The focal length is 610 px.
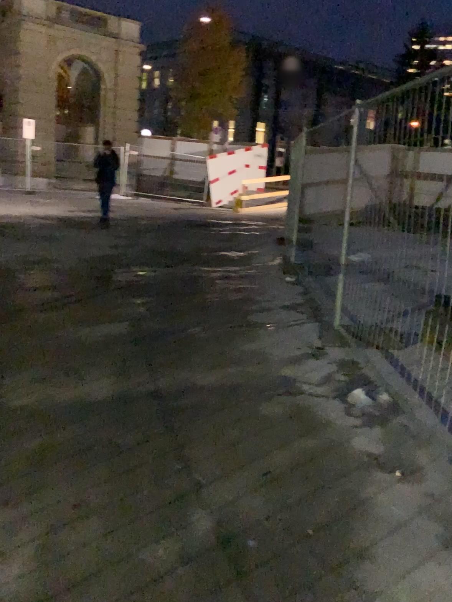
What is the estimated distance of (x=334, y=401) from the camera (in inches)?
149

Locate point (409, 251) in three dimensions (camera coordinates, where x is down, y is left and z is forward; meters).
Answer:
(-0.27, -1.03, 3.38)

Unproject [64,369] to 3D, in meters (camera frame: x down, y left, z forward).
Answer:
(0.47, 1.09, 4.17)

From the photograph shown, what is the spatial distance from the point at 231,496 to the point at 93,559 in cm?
68

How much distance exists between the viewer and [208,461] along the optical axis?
2962mm

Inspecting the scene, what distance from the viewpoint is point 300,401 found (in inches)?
149

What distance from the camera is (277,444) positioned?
317 cm

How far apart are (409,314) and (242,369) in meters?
1.37

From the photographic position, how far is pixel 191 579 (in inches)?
83.5

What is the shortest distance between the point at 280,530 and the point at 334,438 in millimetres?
929

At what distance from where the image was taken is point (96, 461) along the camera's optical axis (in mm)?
2916

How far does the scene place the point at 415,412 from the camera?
11.8 ft

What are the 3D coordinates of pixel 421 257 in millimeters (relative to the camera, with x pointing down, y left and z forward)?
(-230, -1034, 3207)

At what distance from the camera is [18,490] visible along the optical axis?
8.63ft

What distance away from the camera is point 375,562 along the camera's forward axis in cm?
226

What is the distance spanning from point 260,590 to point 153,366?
2387 millimetres
